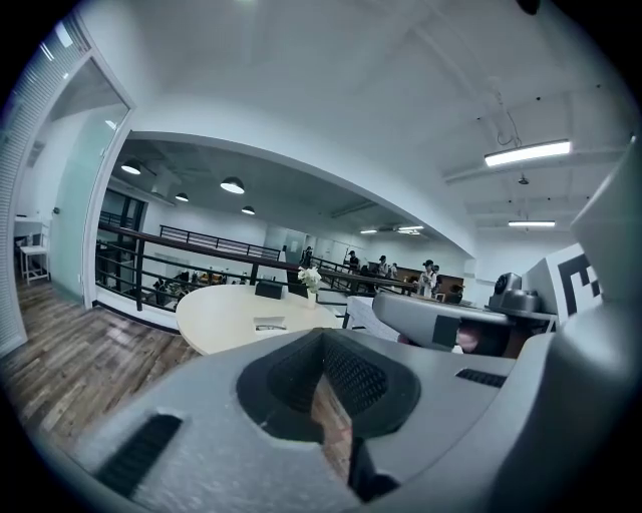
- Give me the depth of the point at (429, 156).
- About 2318mm.
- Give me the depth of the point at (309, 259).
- About 6330mm.
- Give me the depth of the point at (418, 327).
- About 89mm.
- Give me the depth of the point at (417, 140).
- About 2074mm.
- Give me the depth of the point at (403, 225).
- About 5389mm.
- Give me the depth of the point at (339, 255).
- About 6892mm.
